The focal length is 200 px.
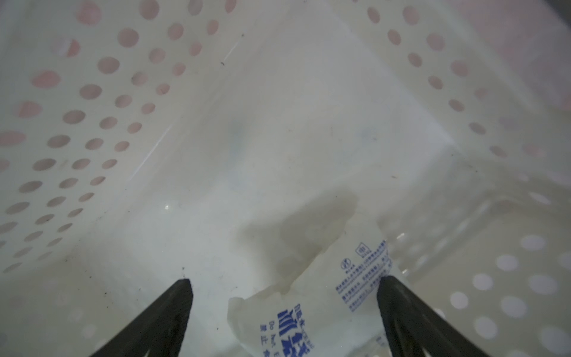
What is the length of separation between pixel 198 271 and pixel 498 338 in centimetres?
17.9

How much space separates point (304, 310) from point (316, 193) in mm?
65

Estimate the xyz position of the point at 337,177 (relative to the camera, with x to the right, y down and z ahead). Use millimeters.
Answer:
(37, 2, 132)

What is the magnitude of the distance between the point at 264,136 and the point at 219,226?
7.0cm

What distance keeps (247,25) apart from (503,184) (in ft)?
0.571

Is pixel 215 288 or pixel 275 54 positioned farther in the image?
pixel 215 288

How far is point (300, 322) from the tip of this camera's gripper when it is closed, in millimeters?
15

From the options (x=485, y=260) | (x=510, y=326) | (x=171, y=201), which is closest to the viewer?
(x=510, y=326)

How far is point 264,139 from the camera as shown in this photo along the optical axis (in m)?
0.136

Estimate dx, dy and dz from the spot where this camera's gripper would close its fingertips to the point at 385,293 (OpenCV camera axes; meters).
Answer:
(0.045, -0.001, -0.006)

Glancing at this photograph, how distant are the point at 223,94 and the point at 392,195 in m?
0.128

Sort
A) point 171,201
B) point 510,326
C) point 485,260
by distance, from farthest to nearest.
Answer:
point 171,201 > point 485,260 > point 510,326

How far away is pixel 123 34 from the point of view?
0.079 meters

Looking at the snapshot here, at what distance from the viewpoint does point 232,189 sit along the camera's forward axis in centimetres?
14.4

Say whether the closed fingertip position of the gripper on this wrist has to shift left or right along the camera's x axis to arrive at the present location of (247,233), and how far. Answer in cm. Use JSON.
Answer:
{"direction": "left", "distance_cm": 2.6}

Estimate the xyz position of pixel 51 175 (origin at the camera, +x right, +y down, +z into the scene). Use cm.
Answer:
(-11.7, 0.1, 10.1)

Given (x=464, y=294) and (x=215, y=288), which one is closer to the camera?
(x=464, y=294)

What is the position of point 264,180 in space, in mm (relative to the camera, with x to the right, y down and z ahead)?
(-13, 4, 140)

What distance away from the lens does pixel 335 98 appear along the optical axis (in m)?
0.127

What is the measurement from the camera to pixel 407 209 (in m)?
0.127

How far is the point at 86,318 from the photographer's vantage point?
148 millimetres

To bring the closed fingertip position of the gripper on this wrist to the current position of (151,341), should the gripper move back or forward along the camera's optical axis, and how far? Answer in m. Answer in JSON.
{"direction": "back", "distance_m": 0.027}

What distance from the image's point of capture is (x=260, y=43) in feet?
0.423

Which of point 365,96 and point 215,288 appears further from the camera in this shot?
point 215,288

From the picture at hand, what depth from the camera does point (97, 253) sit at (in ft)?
0.542

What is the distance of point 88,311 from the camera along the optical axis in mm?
151

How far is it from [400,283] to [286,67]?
0.415ft
